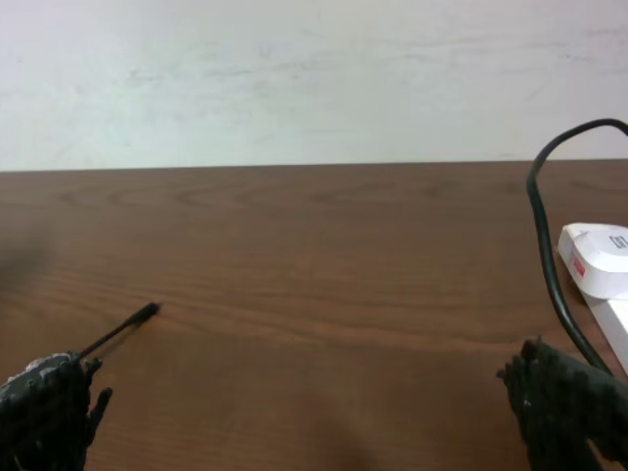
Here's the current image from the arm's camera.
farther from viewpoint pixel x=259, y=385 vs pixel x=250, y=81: Pixel x=250, y=81
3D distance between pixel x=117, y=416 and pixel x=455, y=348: 24.3 centimetres
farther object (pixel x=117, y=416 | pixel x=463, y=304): Pixel x=463, y=304
